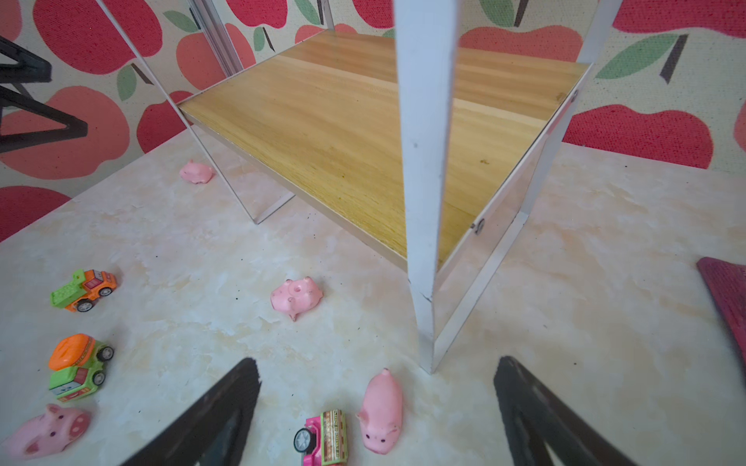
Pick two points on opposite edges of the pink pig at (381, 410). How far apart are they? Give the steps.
Actual size ≈ 3.1 cm
Edges: (360, 410), (402, 411)
Apparent size = √((402 − 360)² + (411 − 410)²) = 42 px
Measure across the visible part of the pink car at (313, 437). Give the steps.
Actual size ≈ 3.7 cm
Edges: (294, 439), (346, 436)
Apparent size = √((346 − 294)² + (439 − 436)²) = 52 px
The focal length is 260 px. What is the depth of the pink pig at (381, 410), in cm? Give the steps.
Depth = focal length × actual size / apparent size = 260 × 3.1 / 42 = 19.2 cm
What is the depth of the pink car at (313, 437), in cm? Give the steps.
Depth = focal length × actual size / apparent size = 260 × 3.7 / 52 = 18.5 cm
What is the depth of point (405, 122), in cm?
7.9
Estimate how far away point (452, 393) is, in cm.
21.4
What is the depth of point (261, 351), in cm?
25.8
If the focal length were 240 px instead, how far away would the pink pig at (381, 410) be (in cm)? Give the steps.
Depth = focal length × actual size / apparent size = 240 × 3.1 / 42 = 17.7 cm
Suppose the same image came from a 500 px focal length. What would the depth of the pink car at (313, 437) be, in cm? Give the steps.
Depth = focal length × actual size / apparent size = 500 × 3.7 / 52 = 35.6 cm
